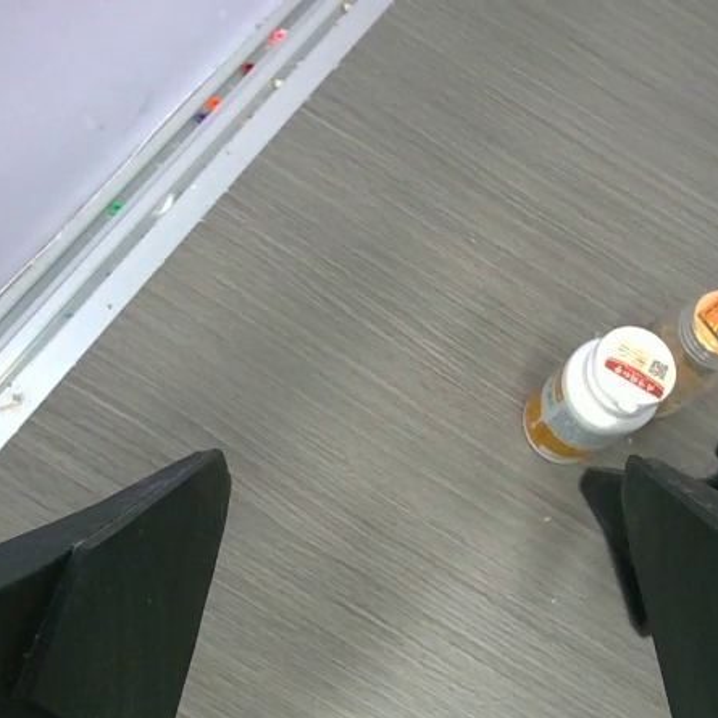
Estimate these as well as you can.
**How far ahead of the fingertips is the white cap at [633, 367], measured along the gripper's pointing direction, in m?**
Still 0.130 m.

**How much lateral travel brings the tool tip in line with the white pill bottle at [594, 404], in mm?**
79 mm right.

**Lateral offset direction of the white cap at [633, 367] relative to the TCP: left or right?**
My answer: right.

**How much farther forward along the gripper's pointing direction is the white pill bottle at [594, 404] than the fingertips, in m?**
Approx. 0.124 m.

